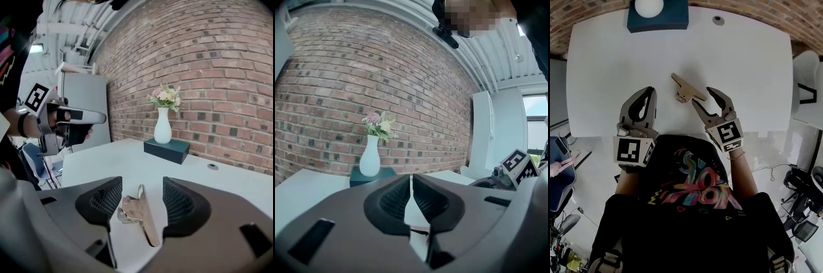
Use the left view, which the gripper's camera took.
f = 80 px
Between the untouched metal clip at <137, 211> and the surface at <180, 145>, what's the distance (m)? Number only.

0.376

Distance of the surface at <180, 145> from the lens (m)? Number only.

0.407

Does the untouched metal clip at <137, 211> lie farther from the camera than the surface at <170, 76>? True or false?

false

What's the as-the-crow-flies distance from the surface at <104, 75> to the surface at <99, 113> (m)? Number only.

1.355

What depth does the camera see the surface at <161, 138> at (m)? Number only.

0.443

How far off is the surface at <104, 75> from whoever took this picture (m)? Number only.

1.075

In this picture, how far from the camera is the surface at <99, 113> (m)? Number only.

0.178

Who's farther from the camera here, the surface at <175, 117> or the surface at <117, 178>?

surface at <175, 117>

